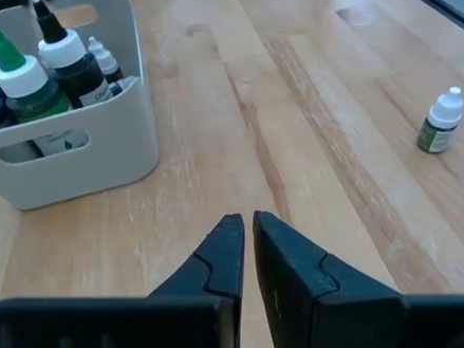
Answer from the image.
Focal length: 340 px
- What's the biggest dimension of the small bottle at pixel (x=444, y=116)?
[A] 2 centimetres [B] 5 centimetres [C] 1 centimetre
- [B] 5 centimetres
- I want to know how far the green bottle at pixel (x=37, y=101) is from the camera.
[A] 10 centimetres [B] 46 centimetres [C] 22 centimetres [D] 5 centimetres
- [C] 22 centimetres
- will need to grip the small bottle at pixel (x=444, y=116), how wide is it
- 2 centimetres
- need distance the green bottle at pixel (x=37, y=101) to the small bottle at pixel (x=444, y=116)
[A] 47 centimetres [B] 85 centimetres [C] 26 centimetres [D] 14 centimetres
- [C] 26 centimetres
- So how far away from us is the small bottle at pixel (x=444, y=116) in this picture?
[A] 22 centimetres [B] 11 centimetres
- [A] 22 centimetres
